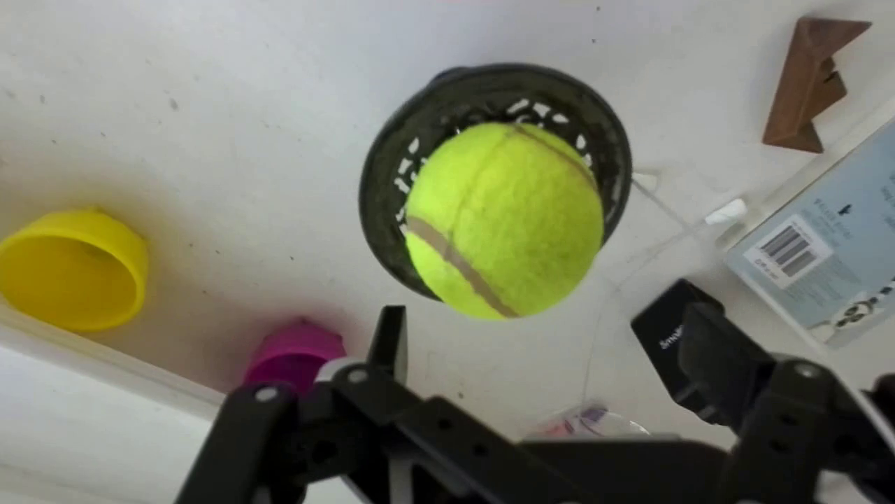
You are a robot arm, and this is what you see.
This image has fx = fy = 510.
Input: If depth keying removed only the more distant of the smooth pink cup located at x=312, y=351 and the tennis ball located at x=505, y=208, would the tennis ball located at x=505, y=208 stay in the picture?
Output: yes
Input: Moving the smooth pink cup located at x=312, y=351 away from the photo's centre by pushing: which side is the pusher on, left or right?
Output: right
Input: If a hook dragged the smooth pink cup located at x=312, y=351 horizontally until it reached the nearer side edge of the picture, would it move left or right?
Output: left
